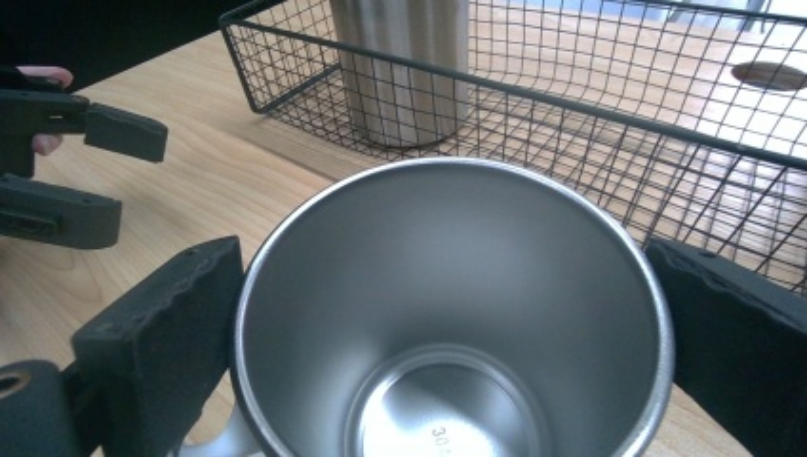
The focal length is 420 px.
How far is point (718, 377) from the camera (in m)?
0.070
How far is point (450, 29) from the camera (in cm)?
26.0
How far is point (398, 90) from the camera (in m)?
0.265
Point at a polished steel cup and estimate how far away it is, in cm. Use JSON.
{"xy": [452, 318], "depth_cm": 11.8}
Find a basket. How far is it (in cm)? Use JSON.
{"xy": [634, 98], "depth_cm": 32.1}
